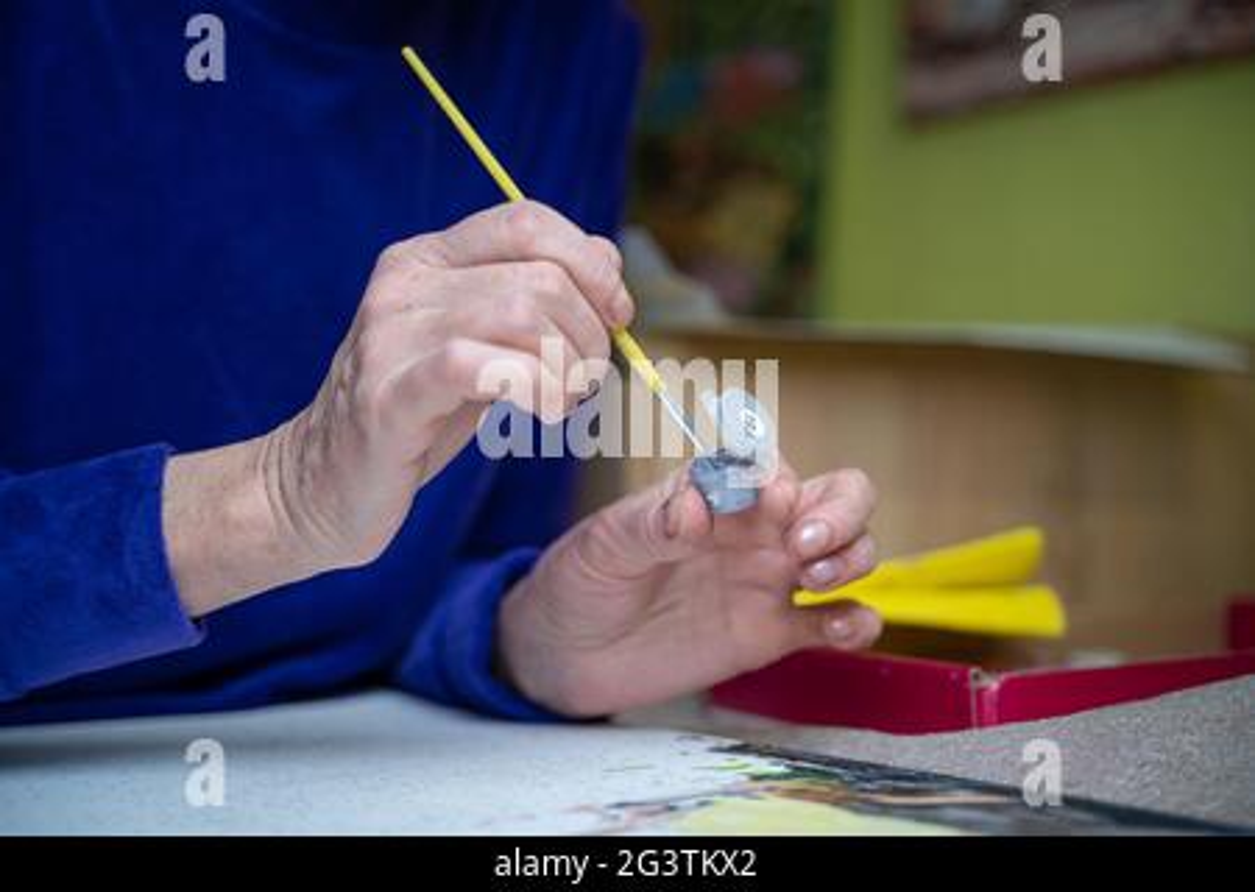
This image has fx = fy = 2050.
Determine the length of the paintbrush @ (520, 196). Round it.
Answer: about 16cm
